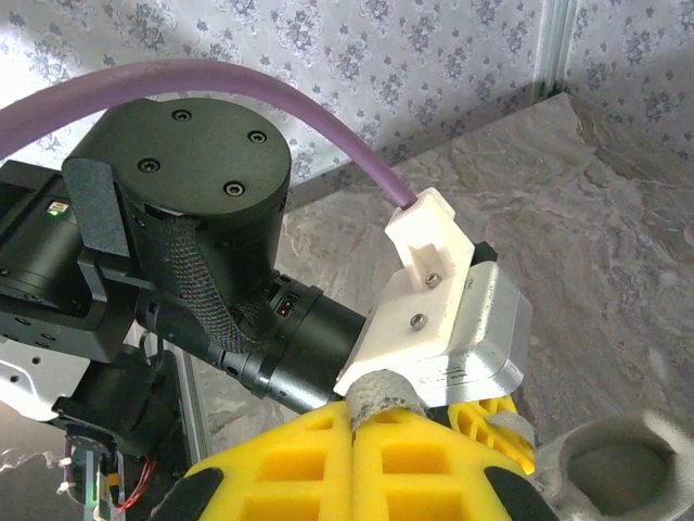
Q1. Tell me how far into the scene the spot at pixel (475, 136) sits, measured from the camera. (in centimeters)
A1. 69.6

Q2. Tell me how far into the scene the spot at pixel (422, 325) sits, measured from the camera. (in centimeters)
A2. 13.7

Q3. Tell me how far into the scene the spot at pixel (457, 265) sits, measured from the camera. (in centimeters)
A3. 14.8

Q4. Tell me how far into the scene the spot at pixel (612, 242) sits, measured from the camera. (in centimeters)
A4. 51.4

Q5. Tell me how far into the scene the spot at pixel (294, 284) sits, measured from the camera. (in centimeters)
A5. 20.6

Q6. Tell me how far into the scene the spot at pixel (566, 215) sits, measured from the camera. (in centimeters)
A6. 55.5

